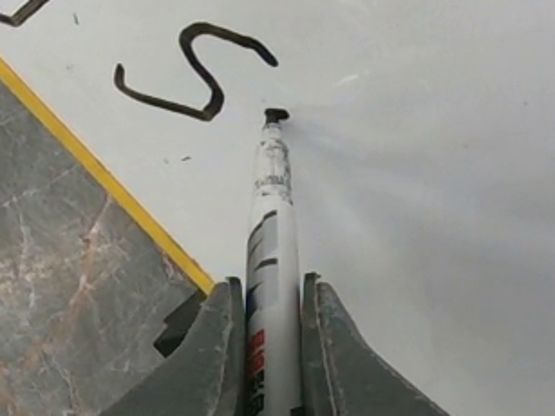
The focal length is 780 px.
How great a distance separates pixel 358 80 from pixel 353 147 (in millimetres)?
17

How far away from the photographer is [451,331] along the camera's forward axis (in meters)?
0.198

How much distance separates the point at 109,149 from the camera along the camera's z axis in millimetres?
220

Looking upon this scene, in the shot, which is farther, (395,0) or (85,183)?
(85,183)

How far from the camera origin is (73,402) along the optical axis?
26.1cm

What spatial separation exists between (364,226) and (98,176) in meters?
0.084

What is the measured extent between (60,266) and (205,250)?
0.057 metres

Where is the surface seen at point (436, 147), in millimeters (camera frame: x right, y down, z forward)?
(35, -13, 170)

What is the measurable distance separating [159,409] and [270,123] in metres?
0.109

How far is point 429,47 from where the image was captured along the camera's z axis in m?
0.158

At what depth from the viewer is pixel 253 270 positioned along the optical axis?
147 mm

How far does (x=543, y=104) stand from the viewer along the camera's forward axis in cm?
15.4

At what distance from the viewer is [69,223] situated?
0.824ft

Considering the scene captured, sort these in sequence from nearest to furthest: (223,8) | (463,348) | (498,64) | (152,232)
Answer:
(498,64), (223,8), (463,348), (152,232)

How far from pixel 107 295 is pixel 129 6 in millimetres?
105

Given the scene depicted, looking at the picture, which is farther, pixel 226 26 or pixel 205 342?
pixel 226 26

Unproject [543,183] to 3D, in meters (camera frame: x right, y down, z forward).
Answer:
(0.056, -0.005, 0.164)

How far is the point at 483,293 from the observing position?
0.187 metres

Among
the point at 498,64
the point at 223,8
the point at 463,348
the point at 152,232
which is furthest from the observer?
the point at 152,232

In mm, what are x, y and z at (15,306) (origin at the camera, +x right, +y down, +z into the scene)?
(-85, 32, 254)

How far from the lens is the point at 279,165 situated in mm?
171

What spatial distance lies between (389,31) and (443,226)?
48 mm

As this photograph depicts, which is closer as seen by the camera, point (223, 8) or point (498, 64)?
point (498, 64)
